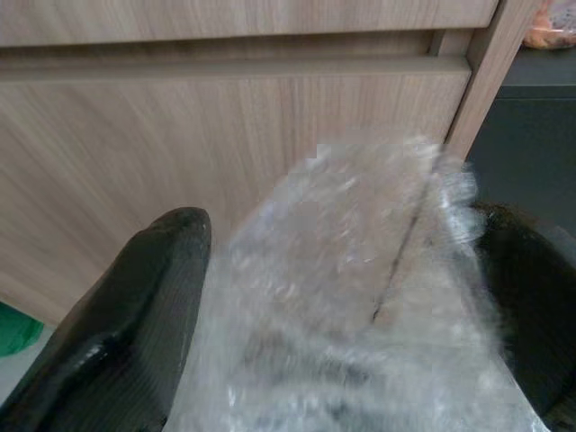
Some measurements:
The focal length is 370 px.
What's the depth of the spot at pixel (559, 23) in this frame?
[1] 12.0 centimeters
[2] 21.5 centimeters
[3] 38.4 centimeters
[4] 68.6 centimeters
Answer: 3
Roughly how far is the spot at pixel (348, 55) from the spot at pixel (119, 13) in the actual scene?
[1] 10.5 centimeters
[2] 6.7 centimeters
Answer: 1
Length of the straight line joining the spot at pixel (446, 229) and the spot at pixel (355, 109)?
[1] 5.3 centimeters
[2] 17.2 centimeters
[3] 7.9 centimeters
[4] 11.6 centimeters
Answer: 4
Check whether the distance from the camera to the spot at pixel (271, 166) is below 11 centimeters.
[1] No
[2] Yes
Answer: 1
Compute the depth of the spot at pixel (571, 359) in camera coordinates.
[1] 13.7 centimeters
[2] 6.3 centimeters
Answer: 2
Work out how far the spot at pixel (119, 13) is from the camera's viewpoint.
[1] 15.7 centimeters
[2] 30.9 centimeters
Answer: 1
Guess how far the spot at pixel (446, 229) is from the lens.
[1] 9.5 centimeters
[2] 5.3 centimeters
Answer: 1
